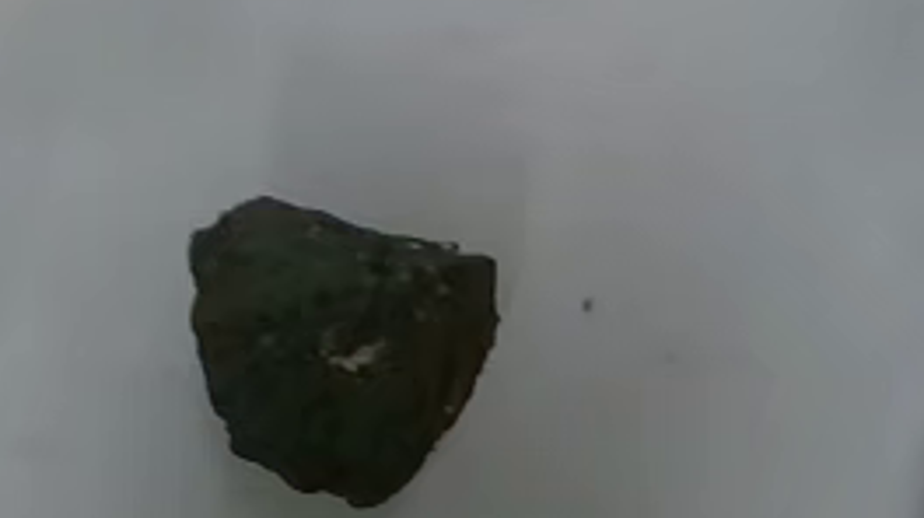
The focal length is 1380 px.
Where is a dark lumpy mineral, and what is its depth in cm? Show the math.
Position in the image: (344, 337)
Edge pixels: (292, 485), (359, 228)
Size in pixels = √((359 - 292)² + (485 - 228)²) = 266 px
True size ≈ 2.2 cm
Distance from the camera = focal length · true size / size in pixels = 1380 · 2.2 / 266 = 11.4 cm
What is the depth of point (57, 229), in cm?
12.3
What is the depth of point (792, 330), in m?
0.13
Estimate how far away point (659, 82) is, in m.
0.12
